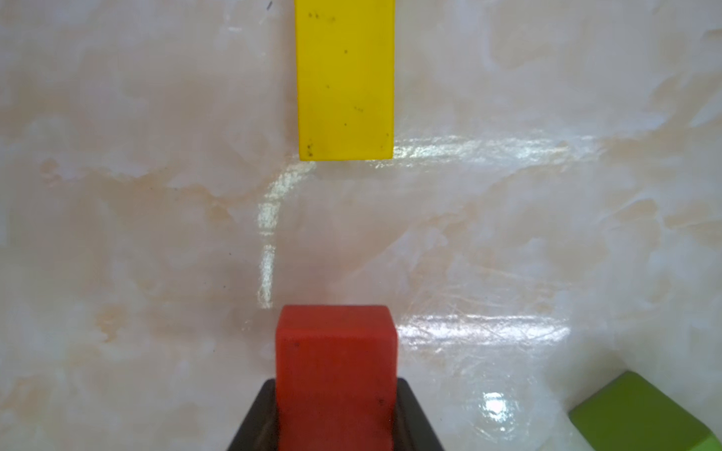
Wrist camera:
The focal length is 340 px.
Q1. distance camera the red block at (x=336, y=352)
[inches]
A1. About 3.2 in

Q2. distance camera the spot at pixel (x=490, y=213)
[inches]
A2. About 4.9 in

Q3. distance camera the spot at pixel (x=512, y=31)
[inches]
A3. About 4.5 in

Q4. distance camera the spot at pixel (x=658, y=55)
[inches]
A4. About 4.6 in

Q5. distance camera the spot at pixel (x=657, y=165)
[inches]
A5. About 4.9 in

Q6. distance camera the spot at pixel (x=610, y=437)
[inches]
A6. About 5.1 in

